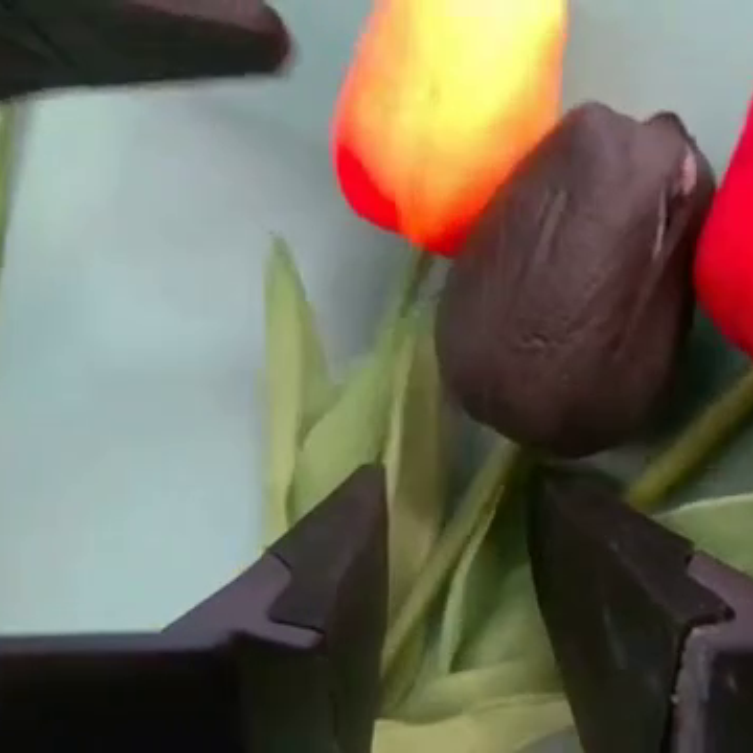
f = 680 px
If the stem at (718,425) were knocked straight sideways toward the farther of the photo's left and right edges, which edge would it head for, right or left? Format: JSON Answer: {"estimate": "left"}
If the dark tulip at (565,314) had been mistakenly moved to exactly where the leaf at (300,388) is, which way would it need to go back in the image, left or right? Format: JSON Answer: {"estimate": "right"}
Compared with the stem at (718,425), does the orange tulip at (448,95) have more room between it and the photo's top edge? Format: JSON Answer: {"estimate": "no"}
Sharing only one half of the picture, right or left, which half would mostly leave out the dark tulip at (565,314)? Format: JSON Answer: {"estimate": "left"}
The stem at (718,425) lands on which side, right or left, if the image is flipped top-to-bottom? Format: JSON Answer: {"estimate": "right"}
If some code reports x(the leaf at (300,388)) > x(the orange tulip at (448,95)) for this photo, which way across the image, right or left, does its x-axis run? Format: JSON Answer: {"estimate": "left"}
